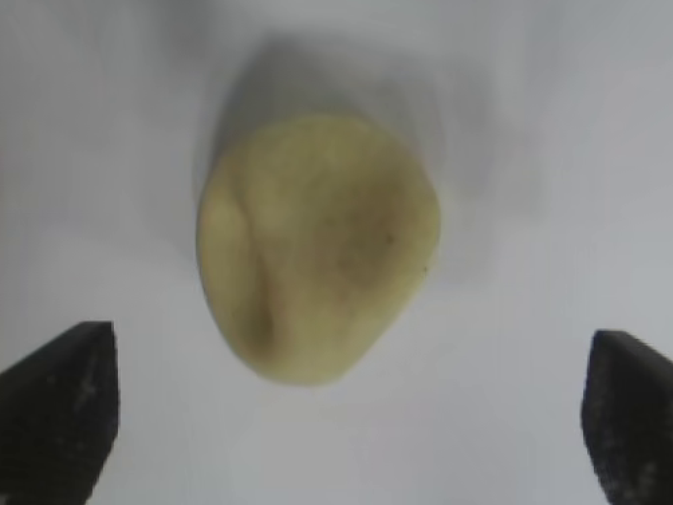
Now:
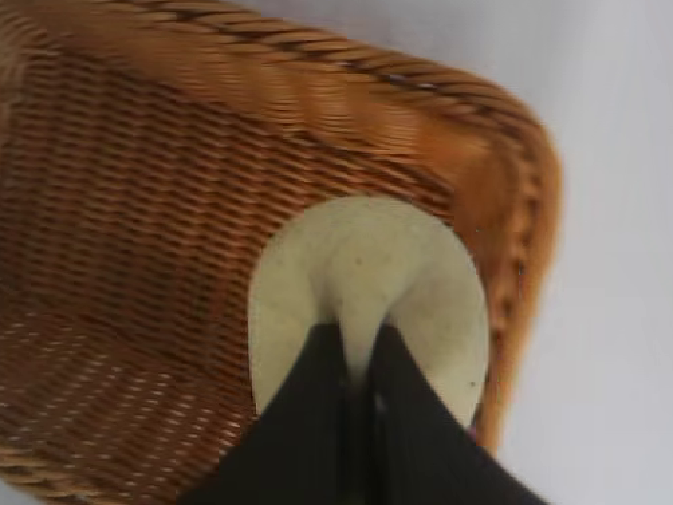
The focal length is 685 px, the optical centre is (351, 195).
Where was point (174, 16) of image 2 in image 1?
out of view
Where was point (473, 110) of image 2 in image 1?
out of view
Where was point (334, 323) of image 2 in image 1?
moved
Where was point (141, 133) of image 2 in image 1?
out of view
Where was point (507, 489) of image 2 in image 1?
on the gripper
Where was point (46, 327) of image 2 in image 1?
out of view
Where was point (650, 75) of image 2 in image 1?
out of view
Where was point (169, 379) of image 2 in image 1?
out of view
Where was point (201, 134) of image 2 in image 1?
out of view
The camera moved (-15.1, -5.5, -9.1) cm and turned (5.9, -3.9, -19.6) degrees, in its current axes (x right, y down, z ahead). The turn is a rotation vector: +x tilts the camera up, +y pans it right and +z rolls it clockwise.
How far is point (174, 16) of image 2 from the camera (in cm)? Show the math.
Match in image 1: out of view, so can't triangulate
Depth by eye ≈ 24.0 cm
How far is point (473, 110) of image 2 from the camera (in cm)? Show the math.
Match in image 1: out of view, so can't triangulate
Depth by eye ≈ 21.6 cm
